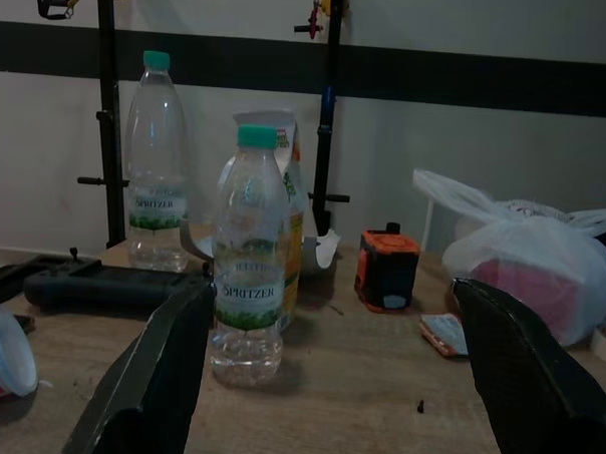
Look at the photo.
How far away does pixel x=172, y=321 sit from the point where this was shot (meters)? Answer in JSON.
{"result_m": 0.084}
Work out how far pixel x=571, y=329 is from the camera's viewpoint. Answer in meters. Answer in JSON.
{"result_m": 0.447}
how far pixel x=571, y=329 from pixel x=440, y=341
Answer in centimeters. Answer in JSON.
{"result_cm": 14.5}
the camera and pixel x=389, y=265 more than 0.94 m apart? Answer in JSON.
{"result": false}
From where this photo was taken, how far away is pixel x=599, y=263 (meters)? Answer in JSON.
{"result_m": 0.459}
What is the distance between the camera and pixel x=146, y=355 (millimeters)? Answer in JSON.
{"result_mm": 74}
